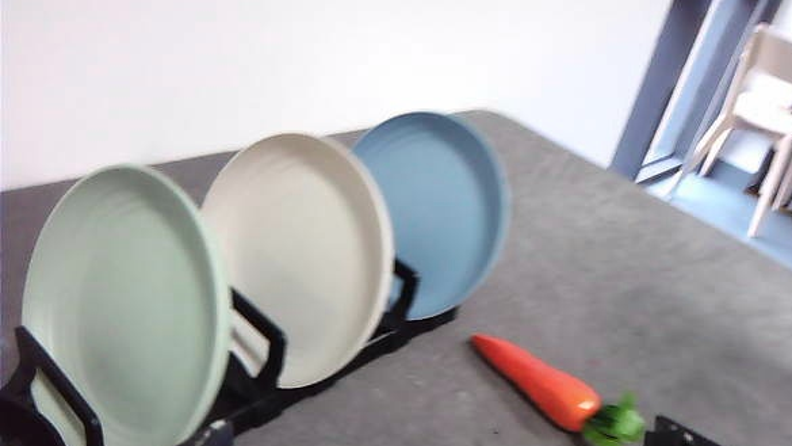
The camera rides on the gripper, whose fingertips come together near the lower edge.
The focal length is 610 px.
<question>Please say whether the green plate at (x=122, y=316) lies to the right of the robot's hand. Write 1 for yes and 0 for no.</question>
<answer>0</answer>
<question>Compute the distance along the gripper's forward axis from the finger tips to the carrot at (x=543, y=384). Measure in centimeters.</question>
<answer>37.8 cm.</answer>
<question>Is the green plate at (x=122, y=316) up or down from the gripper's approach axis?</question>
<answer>Down.</answer>
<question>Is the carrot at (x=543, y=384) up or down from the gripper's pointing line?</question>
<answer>Down.</answer>
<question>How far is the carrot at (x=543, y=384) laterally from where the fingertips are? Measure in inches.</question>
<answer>3.5 in to the right.</answer>
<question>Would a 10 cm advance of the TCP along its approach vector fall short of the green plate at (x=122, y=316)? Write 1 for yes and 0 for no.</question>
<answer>1</answer>
